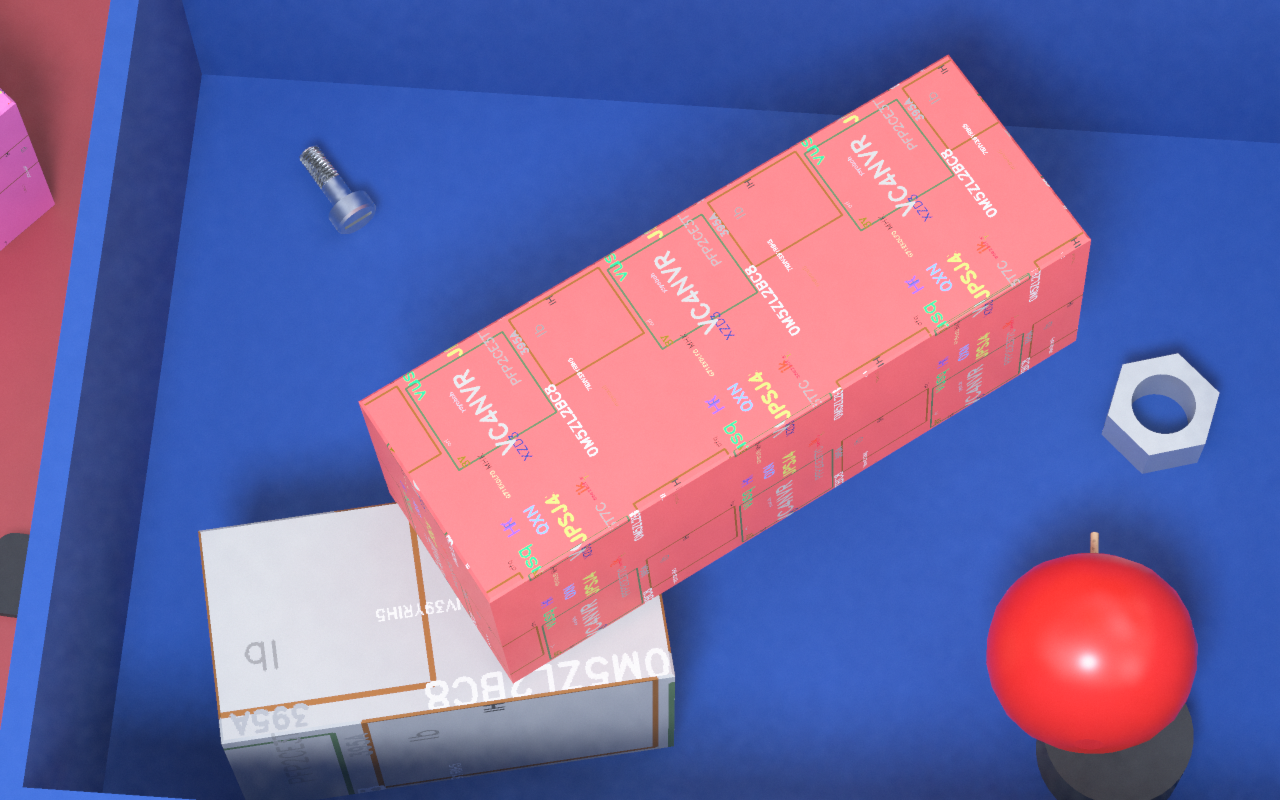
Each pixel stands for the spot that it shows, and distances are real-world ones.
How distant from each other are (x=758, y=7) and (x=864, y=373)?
0.178 meters

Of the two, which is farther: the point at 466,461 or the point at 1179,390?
the point at 1179,390

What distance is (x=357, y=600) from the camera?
0.990 meters

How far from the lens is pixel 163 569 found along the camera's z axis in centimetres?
107.2

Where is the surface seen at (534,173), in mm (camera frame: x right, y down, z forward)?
(-35, -76, 1124)

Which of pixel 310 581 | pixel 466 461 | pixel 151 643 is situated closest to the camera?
pixel 466 461

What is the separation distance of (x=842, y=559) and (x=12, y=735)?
281mm

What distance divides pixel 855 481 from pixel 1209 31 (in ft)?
0.597

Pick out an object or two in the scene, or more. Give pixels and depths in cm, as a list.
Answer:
- box (400, 667): 98.2 cm

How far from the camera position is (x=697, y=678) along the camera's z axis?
1.058 m

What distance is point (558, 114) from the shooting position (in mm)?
1133

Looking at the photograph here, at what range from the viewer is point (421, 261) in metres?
1.112

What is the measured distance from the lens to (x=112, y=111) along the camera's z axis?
1.003 metres

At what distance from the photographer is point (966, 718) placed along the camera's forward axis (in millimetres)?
1052

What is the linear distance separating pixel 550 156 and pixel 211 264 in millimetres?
119

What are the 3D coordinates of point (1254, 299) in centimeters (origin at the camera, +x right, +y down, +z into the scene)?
(20.3, -3.3, 110.6)

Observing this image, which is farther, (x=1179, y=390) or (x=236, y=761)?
(x=1179, y=390)

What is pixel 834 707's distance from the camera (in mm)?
1054
